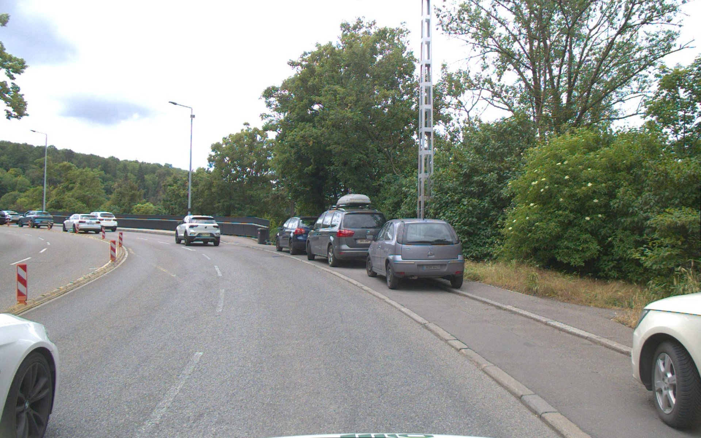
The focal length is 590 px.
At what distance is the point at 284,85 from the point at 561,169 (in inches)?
622

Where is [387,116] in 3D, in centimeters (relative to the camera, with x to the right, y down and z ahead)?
(115, -344, 2147)

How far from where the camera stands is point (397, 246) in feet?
40.2

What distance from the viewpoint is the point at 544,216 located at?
12519 millimetres

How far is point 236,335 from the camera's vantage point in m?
7.78

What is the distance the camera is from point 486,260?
14.9m

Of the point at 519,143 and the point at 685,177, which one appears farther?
the point at 519,143

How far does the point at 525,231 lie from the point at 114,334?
8555 mm

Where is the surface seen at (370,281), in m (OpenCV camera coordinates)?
(0.33, 1.45, 13.58)

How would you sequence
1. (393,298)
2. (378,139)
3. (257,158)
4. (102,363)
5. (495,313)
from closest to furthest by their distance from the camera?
(102,363) < (495,313) < (393,298) < (378,139) < (257,158)

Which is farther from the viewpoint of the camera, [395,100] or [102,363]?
[395,100]

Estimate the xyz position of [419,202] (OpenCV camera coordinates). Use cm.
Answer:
(187, -38, 1739)

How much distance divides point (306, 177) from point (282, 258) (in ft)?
24.8

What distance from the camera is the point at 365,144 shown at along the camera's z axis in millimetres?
21458

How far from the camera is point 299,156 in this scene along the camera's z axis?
26.9 metres

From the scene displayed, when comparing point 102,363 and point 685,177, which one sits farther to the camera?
point 685,177

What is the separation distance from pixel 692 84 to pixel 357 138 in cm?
1023

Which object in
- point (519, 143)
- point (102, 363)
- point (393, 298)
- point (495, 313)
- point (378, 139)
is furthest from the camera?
point (378, 139)

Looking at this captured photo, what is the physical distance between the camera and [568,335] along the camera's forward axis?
754 centimetres

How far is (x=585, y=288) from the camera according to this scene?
452 inches

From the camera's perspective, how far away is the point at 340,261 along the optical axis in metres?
17.8

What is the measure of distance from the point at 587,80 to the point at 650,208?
13.0 meters

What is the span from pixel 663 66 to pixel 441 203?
6.96 metres
